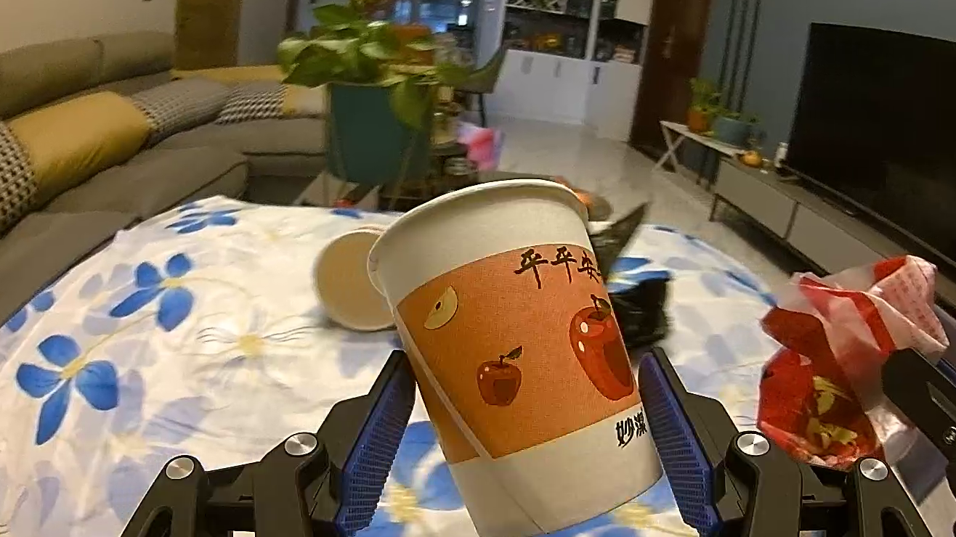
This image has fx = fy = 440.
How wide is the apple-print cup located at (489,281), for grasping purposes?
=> 5 cm
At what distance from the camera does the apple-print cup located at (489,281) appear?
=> 10 cm
